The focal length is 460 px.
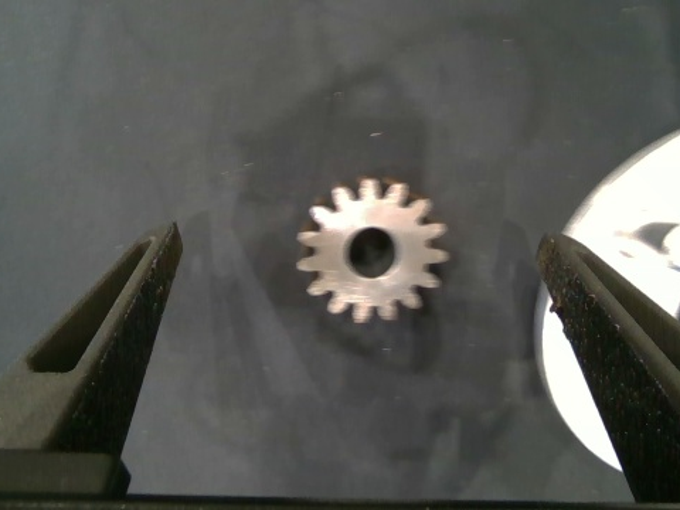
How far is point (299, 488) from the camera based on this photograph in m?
0.181

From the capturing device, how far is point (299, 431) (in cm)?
17.4

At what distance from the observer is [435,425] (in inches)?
6.93

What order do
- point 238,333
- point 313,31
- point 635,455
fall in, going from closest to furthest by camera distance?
1. point 635,455
2. point 313,31
3. point 238,333

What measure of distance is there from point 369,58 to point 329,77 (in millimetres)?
14

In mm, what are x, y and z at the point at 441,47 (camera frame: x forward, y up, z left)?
(145, 65, -32)

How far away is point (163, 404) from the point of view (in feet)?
0.555

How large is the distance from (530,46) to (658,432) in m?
0.117

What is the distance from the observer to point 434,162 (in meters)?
0.152

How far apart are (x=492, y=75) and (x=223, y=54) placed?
0.280ft

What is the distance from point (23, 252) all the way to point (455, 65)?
0.517 feet

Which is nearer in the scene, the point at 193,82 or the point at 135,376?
the point at 135,376

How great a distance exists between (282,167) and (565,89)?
0.310 ft

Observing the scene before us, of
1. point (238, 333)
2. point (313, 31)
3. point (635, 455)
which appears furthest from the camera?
point (238, 333)

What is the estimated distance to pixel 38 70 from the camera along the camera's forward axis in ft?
0.462

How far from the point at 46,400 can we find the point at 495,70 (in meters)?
0.147

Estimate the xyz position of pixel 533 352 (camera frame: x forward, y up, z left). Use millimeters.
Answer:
(170, -35, -70)

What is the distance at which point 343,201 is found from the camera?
132 millimetres

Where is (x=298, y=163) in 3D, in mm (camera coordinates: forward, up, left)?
(151, 30, 14)

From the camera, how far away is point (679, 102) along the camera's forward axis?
15.2 centimetres

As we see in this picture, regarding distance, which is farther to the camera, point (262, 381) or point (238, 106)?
point (262, 381)

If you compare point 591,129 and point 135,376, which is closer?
point 135,376

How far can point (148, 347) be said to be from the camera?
0.100 meters
